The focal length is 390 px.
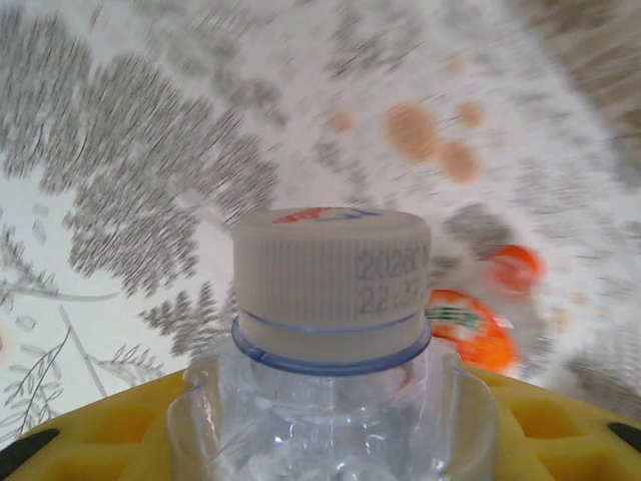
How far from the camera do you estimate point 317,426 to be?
7.3 centimetres

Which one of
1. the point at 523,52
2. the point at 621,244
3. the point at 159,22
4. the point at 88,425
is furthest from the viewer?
the point at 621,244

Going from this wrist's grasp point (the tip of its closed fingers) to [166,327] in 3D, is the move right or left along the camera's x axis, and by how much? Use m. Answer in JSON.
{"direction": "left", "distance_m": 0.076}

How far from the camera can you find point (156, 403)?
7.2 cm

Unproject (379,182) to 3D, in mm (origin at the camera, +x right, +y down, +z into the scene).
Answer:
(34, -36, 240)

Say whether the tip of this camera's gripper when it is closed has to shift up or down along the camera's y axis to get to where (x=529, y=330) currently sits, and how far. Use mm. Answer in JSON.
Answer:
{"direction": "down", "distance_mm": 29}

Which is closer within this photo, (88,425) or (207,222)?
(88,425)

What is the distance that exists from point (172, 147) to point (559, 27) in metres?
0.341

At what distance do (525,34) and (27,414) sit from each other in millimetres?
400

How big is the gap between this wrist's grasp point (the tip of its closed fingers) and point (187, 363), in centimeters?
11.6

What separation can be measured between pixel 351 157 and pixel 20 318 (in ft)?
0.593

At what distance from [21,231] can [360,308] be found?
0.547ft

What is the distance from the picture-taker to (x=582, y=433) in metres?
0.065

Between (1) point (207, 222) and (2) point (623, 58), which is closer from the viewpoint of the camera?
(1) point (207, 222)

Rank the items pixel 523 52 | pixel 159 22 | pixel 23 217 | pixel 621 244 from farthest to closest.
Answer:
pixel 621 244, pixel 523 52, pixel 159 22, pixel 23 217

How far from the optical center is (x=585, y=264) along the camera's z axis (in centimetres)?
30.6

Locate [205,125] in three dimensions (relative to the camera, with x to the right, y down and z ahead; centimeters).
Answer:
(-6.1, -6.0, 20.2)

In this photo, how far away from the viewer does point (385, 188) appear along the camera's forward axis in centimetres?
24.1

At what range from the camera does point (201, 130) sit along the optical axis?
0.660ft

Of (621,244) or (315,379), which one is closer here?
(315,379)

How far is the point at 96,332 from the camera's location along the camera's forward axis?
0.173 m

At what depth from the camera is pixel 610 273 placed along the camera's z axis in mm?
317

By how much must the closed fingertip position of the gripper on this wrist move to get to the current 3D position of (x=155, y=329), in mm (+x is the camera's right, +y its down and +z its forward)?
(-81, 7, 89)

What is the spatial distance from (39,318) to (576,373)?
1.117 feet

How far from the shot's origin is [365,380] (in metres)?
0.075

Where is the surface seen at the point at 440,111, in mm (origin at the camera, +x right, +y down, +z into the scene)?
(79, -88, 265)

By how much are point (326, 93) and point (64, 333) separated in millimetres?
183
